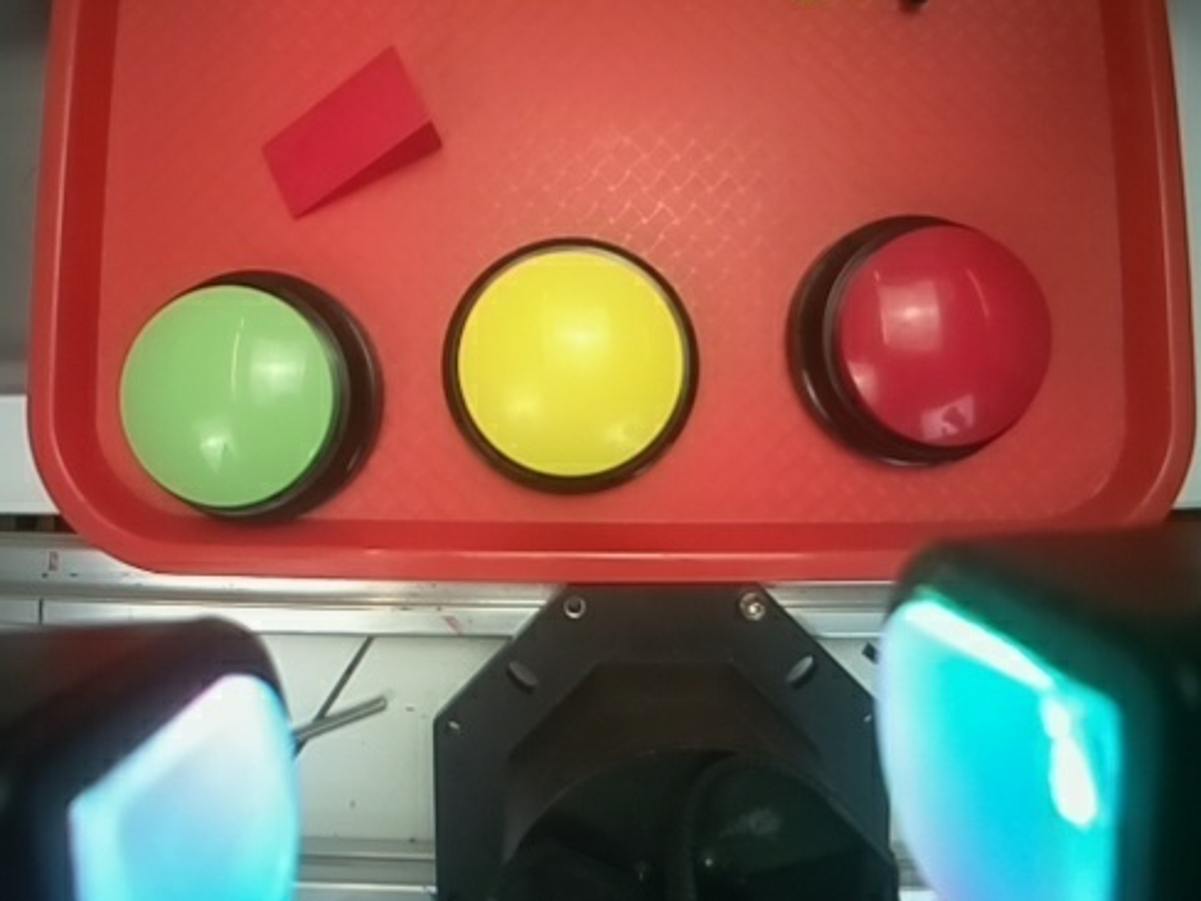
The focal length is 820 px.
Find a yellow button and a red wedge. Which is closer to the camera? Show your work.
Yellow button: pixel (569, 368), depth ~ 25.6 cm
Red wedge: pixel (350, 136), depth ~ 28.3 cm
Compare the depths: 25.6 < 28.3
Answer: yellow button
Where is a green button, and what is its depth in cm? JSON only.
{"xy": [235, 397], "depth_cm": 25.7}
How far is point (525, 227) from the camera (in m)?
0.29
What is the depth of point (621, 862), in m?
0.19
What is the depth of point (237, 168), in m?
0.30
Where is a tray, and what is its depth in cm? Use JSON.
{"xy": [94, 141], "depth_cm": 29.1}
